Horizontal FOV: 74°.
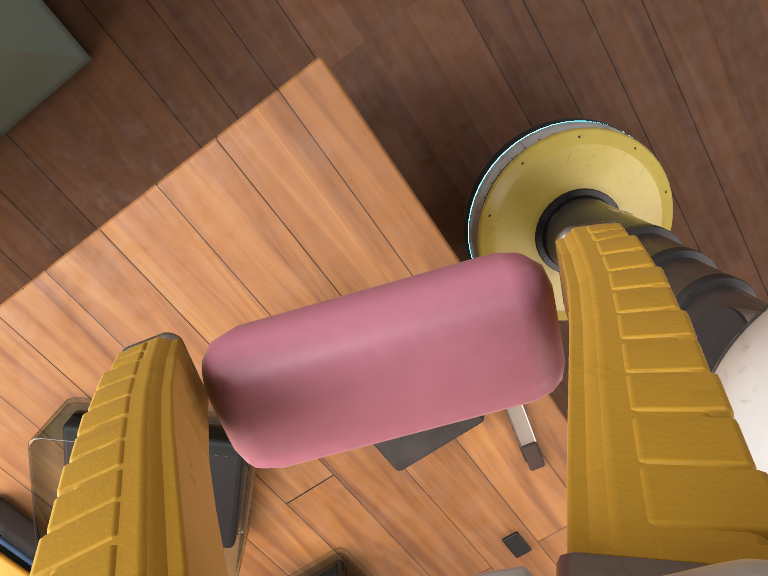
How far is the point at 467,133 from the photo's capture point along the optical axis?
1.313 meters

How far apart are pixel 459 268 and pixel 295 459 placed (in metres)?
0.077

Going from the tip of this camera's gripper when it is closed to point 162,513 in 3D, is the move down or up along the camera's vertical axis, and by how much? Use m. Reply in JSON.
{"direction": "down", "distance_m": 0.028}

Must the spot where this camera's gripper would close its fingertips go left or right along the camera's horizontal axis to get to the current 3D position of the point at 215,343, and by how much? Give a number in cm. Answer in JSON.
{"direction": "left", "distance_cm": 4.7}

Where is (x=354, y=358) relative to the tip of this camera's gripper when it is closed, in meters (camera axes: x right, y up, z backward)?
(-0.005, -0.010, 0.025)

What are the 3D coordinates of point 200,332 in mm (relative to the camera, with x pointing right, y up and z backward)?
(-238, -58, -663)

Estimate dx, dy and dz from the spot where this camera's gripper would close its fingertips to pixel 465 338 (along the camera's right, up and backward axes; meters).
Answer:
(0.026, -0.004, 0.026)

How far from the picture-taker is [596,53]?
126.3 cm

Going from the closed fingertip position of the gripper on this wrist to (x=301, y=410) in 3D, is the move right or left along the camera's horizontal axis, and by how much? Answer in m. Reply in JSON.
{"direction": "left", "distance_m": 0.021}

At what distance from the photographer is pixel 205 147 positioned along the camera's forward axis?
0.581m

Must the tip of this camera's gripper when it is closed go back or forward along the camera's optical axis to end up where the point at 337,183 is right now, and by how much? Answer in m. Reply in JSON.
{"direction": "forward", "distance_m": 0.437}

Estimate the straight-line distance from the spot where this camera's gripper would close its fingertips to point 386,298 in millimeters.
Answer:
24

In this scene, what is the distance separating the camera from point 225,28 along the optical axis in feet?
3.908

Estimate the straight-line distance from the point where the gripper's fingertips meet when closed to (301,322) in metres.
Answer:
0.029

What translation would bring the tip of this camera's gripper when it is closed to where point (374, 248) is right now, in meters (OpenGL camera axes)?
(-0.009, 0.059, -0.469)

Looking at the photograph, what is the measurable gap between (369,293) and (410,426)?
0.139ft

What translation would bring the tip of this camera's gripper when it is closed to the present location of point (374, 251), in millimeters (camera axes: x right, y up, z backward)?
(-9, 55, -470)

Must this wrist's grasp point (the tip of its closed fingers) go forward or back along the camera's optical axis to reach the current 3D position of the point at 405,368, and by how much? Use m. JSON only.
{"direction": "back", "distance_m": 0.024}

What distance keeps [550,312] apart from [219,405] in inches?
3.91

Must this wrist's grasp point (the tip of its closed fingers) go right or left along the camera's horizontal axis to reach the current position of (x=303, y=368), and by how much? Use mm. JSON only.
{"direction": "left", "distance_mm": 19}
